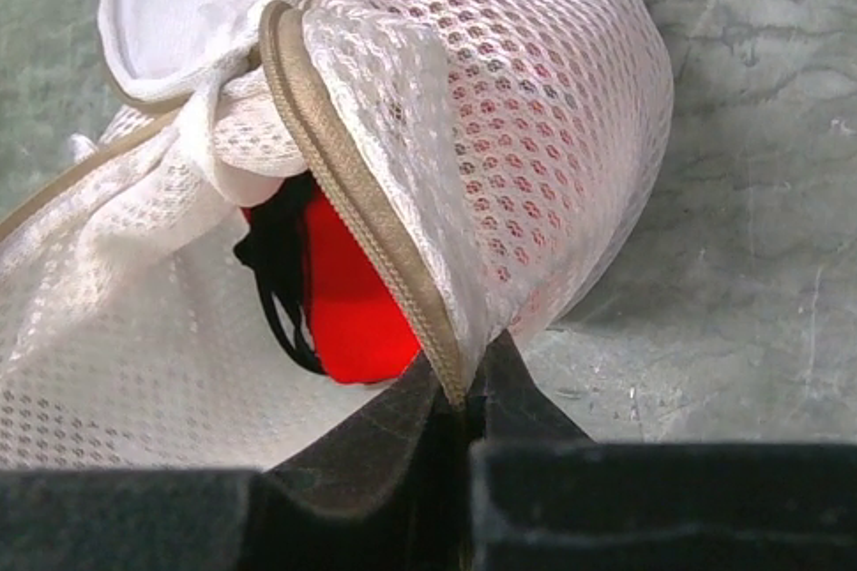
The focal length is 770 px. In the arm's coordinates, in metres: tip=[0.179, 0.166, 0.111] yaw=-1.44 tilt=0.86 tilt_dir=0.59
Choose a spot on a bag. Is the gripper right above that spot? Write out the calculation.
Bag: at (379, 30)
Going straight down, the gripper lands at: (640, 271)
Offset right in the image ≈ -0.012 m
Offset up in the image ≈ 0.058 m
Image right, in the arm's axes = (cos(yaw), sin(yaw)) = (cos(-1.44), sin(-1.44)) = (0.130, -0.991)
Image up, in the arm's axes = (-sin(yaw), cos(yaw)) = (0.991, 0.130)
Move = offset right * image right + offset up * image up = -0.012 * (0.130, -0.991) + 0.058 * (0.991, 0.130) = (0.056, 0.019) m
Target = tip + move = (0.179, 0.166) + (0.056, 0.019) = (0.235, 0.185) m
Length of the move = sqrt(0.056^2 + 0.019^2) = 0.059 m
Lined up (within 0.02 m)? 0.059 >= 0.02, so no
